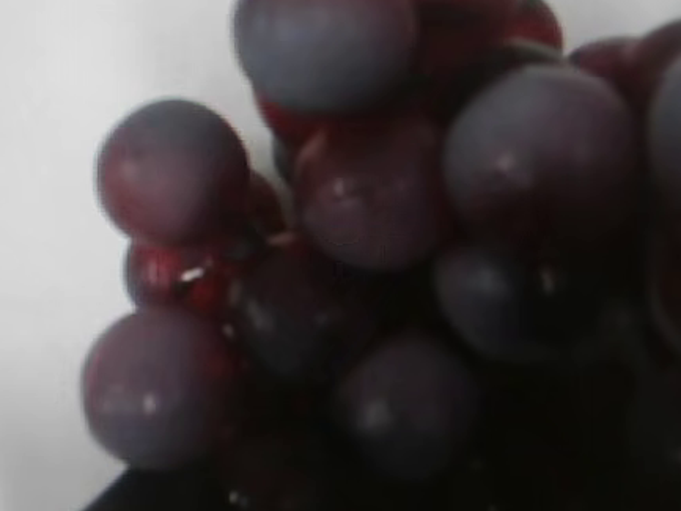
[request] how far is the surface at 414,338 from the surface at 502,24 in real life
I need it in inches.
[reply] 1.4 in
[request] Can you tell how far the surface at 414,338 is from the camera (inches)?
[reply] 3.3 in
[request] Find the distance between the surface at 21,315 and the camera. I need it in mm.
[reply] 137 mm
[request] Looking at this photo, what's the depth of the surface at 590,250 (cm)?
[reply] 7.1 cm
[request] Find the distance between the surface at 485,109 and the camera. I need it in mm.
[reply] 71 mm
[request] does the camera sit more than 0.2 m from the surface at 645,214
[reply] nope
